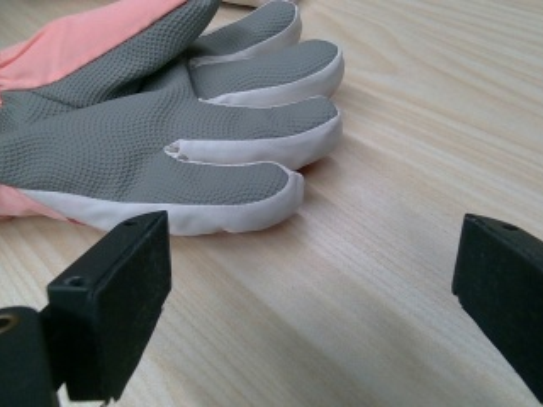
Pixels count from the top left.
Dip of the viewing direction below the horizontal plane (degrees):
60°
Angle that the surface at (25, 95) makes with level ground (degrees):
22°
